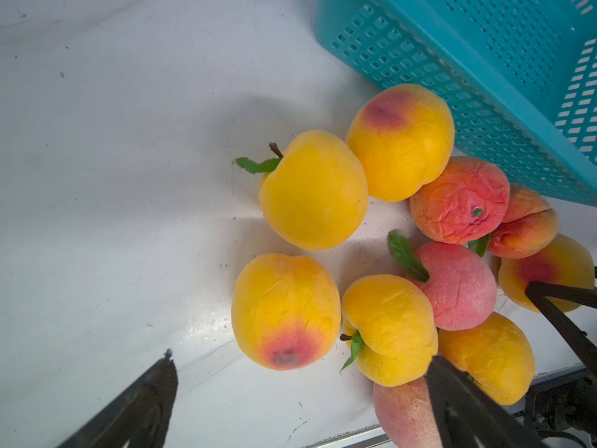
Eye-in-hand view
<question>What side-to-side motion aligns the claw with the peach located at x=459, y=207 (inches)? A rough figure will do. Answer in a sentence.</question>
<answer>The lateral shift required before the jaws line up with the peach located at x=459, y=207 is 5 inches right.</answer>
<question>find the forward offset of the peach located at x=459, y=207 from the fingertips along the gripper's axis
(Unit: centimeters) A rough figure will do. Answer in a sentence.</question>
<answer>Only counting the approach direction, the peach located at x=459, y=207 is forward of the fingertip plane by 12 centimeters.</answer>
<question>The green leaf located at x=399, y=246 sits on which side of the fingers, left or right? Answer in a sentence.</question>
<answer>With the gripper as reference, the green leaf located at x=399, y=246 sits to the right.</answer>
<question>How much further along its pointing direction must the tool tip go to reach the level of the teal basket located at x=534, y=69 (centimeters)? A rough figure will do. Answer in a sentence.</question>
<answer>Measured along the approach axis, the fingertips are short of the teal basket located at x=534, y=69 by 26 centimeters.</answer>
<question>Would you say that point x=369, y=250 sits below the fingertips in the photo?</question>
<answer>No.</answer>
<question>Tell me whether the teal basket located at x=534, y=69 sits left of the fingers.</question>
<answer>No.</answer>
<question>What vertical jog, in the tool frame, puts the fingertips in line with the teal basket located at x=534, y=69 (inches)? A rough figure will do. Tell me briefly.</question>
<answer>Move 4 inches up.</answer>
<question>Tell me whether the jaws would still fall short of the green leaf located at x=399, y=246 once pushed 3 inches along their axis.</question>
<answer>Yes.</answer>
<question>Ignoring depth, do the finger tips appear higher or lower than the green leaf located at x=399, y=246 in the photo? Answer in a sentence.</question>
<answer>The finger tips are lower in the photo.</answer>
